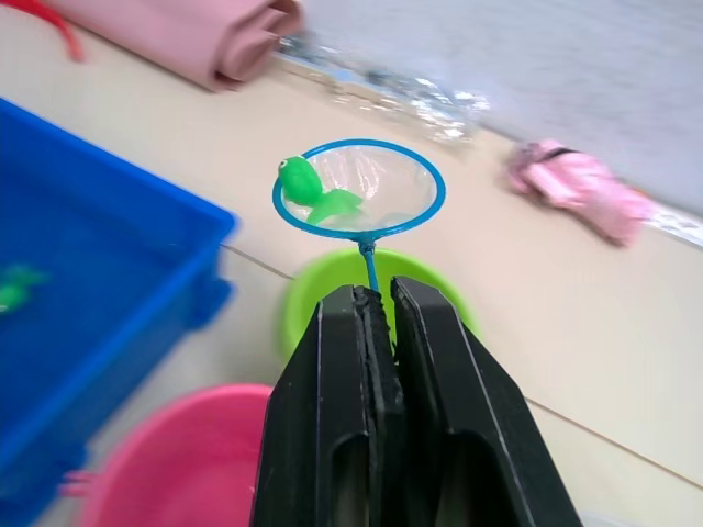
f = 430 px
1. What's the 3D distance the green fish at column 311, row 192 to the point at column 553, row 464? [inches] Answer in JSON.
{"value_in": 5.7}
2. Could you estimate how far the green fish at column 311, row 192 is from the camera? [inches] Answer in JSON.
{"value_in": 7.1}
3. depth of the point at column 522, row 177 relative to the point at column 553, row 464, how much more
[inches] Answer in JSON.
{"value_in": 20.0}
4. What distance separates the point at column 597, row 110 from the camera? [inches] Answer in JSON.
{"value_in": 23.1}
